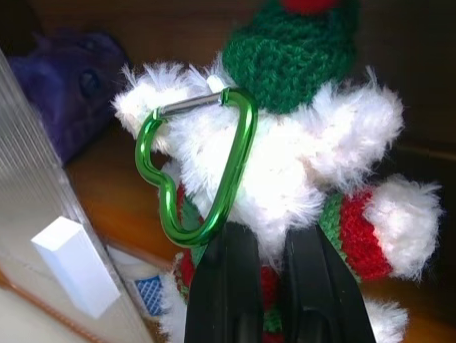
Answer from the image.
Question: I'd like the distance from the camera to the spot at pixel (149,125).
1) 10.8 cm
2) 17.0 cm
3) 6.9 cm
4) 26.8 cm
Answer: 1

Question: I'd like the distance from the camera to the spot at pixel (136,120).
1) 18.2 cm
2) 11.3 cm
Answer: 2

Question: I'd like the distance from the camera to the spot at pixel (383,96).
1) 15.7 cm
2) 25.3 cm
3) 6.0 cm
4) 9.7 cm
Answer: 4

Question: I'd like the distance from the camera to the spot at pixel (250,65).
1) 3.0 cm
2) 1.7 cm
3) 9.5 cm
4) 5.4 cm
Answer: 3

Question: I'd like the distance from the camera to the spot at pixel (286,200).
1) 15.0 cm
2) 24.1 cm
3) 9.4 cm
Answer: 3

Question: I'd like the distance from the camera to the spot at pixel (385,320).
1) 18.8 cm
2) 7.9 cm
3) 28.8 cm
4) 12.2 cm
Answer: 4

